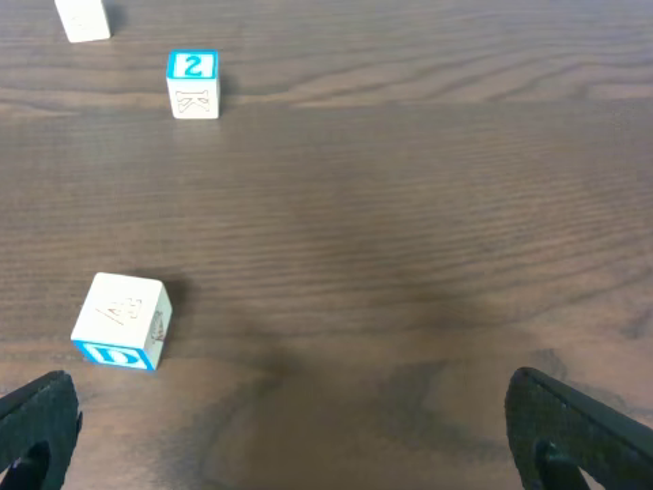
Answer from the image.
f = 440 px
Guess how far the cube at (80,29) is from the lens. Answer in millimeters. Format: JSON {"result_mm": 320}
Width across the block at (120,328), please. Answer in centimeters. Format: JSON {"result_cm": 3.5}
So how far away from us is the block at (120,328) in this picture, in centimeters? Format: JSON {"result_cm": 17.5}
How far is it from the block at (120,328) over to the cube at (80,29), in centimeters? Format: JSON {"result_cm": 25.4}
